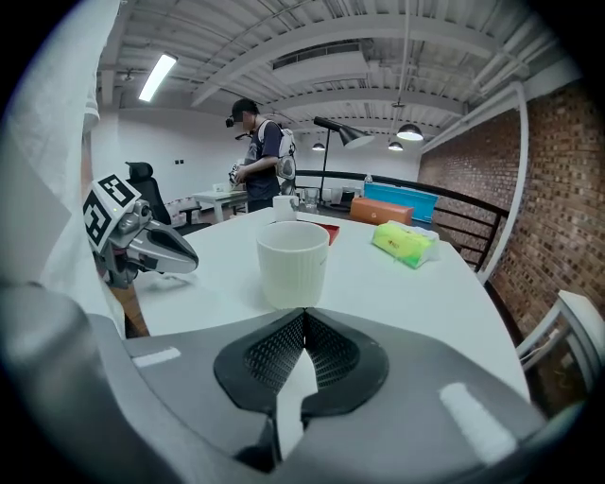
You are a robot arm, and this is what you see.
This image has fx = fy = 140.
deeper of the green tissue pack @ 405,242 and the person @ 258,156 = person
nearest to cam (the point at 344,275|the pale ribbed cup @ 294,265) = pale ribbed cup @ 294,265
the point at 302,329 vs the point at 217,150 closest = point at 302,329
